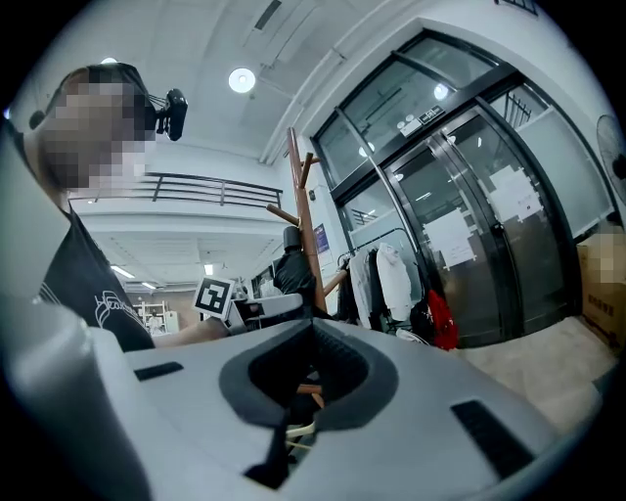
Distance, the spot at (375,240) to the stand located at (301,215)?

That's roughly 144 centimeters.

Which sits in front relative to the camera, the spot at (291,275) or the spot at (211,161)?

The spot at (291,275) is nearer the lens.

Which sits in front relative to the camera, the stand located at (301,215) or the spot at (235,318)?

The spot at (235,318), it seems.

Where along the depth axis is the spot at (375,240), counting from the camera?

Estimated at 159 centimeters.

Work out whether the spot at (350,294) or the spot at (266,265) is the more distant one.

The spot at (266,265) is deeper.

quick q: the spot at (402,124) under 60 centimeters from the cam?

no

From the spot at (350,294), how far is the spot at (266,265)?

roughly 351 centimeters

